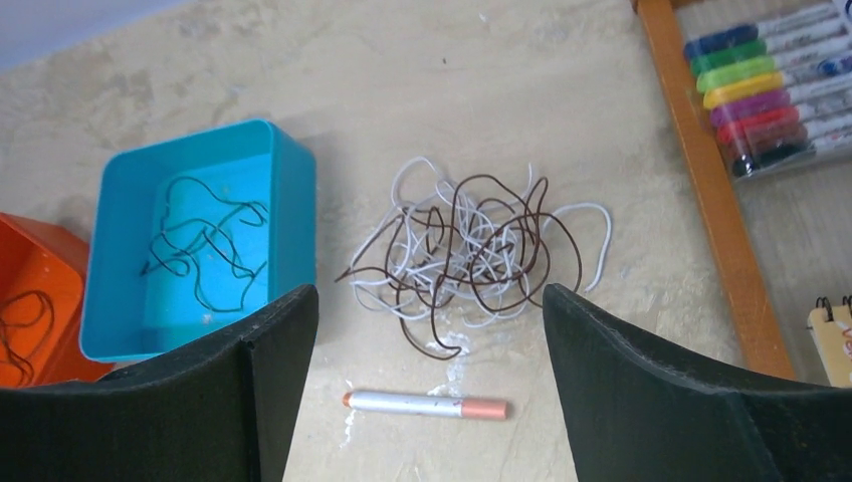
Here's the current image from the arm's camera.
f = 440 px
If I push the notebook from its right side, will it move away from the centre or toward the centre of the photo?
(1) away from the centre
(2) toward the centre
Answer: (2)
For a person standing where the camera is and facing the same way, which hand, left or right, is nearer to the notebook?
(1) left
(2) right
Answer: (2)
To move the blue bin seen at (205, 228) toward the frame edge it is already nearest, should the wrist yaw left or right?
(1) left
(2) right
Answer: (2)
